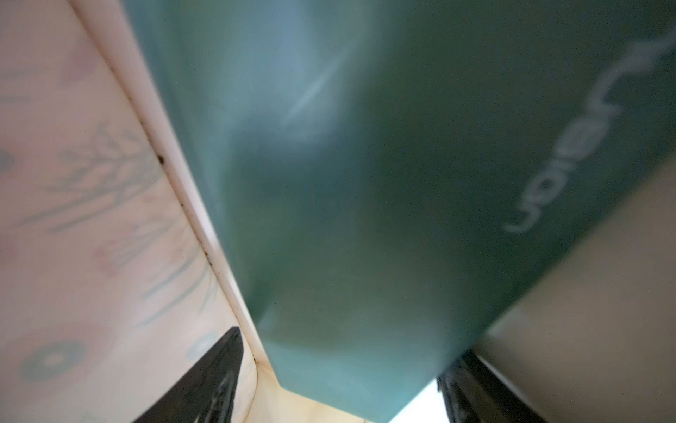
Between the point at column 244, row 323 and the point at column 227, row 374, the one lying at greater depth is the point at column 244, row 323.
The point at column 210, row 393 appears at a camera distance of 72 millimetres.
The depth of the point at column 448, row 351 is 80 millimetres.
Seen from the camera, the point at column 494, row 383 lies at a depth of 66 millimetres.
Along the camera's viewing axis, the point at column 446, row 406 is 85 millimetres out.
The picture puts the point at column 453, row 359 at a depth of 79 millimetres.
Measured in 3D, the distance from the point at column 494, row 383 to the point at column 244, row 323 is 140 millimetres.
